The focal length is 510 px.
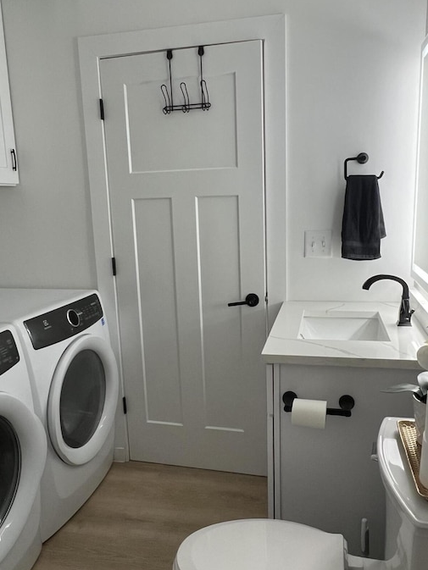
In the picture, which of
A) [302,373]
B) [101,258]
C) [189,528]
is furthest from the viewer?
[101,258]

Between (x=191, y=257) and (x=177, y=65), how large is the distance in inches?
34.3

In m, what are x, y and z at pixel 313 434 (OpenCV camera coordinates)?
(0.34, 0.51, 1.70)

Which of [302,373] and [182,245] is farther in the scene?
[182,245]

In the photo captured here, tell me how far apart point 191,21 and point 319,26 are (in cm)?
56

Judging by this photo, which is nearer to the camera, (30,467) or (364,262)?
(30,467)

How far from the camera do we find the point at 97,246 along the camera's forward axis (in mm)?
2570

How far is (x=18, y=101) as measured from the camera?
8.44 feet

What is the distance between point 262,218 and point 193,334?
665 mm

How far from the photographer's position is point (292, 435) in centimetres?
172

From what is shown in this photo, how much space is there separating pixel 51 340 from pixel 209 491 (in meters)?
1.08

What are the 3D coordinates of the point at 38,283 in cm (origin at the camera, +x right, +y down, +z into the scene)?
(-94, -1, 271)

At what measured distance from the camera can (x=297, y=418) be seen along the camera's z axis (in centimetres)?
159

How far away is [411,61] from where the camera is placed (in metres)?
2.12

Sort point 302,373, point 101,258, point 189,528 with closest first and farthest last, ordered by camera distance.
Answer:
point 302,373, point 189,528, point 101,258

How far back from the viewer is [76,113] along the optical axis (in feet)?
8.21

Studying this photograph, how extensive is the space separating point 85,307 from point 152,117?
3.10 feet

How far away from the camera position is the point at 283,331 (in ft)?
6.33

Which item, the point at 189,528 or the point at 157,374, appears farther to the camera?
the point at 157,374

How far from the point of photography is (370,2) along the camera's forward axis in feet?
6.98

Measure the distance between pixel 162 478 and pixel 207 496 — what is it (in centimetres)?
29

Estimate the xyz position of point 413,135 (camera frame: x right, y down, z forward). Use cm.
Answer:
(85, -64, 217)

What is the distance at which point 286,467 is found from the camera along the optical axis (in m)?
1.75
